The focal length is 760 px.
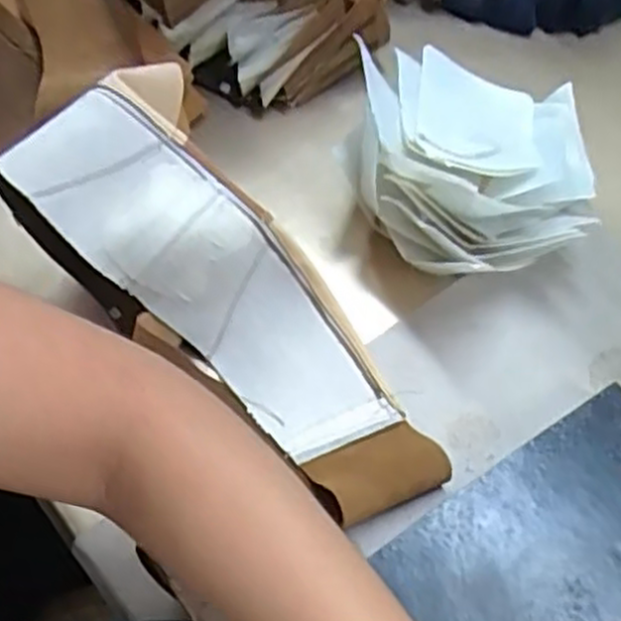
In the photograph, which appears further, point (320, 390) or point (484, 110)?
point (484, 110)

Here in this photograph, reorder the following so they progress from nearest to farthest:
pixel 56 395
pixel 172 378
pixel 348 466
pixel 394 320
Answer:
pixel 56 395
pixel 172 378
pixel 348 466
pixel 394 320

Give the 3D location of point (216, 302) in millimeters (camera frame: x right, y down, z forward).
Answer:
(-54, -2, 435)

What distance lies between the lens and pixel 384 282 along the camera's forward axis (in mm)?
488

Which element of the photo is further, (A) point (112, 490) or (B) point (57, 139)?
(B) point (57, 139)

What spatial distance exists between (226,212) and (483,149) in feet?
0.542

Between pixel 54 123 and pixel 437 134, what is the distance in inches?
8.82

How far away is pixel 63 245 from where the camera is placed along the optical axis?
41.9 cm

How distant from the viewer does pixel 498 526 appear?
37.3 centimetres

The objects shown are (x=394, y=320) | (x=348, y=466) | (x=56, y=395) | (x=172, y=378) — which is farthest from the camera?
(x=394, y=320)

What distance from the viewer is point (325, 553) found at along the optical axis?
27.2 centimetres

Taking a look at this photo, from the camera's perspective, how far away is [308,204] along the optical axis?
516 mm

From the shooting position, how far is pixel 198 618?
32.0 centimetres

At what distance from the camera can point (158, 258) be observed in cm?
41.2

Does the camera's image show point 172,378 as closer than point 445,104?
Yes

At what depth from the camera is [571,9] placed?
0.591 m

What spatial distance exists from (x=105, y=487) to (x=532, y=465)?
0.224 meters

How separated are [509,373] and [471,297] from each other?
0.058m

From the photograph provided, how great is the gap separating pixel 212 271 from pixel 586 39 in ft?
1.145

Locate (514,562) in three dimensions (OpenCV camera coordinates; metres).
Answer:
(0.101, 0.125, 0.363)

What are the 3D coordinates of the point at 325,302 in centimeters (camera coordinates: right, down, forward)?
(0.8, -0.2, 44.3)

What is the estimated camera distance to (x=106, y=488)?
0.281m
